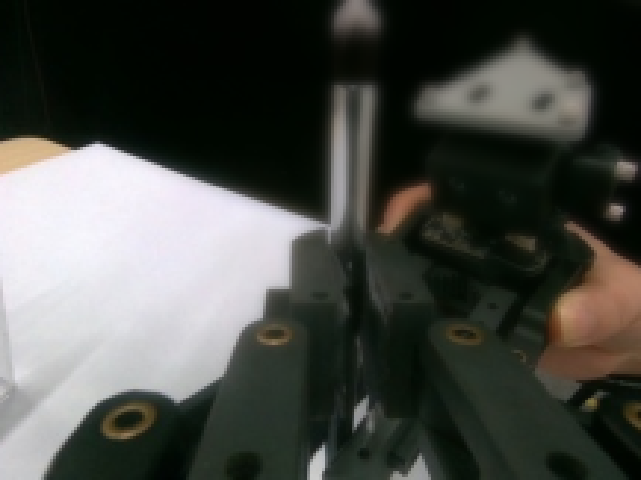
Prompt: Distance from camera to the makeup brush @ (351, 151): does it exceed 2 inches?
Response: Yes

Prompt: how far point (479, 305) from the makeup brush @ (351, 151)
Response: approx 3.7 inches

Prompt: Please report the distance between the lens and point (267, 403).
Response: Maybe 2.2 inches.

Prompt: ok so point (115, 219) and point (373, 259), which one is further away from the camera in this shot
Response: Probably point (115, 219).

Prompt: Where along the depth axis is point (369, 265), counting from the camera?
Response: That's 3.6 inches.

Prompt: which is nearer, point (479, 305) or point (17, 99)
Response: The closer one is point (479, 305).

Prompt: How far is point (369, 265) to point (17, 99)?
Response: Just about 57.7 inches.

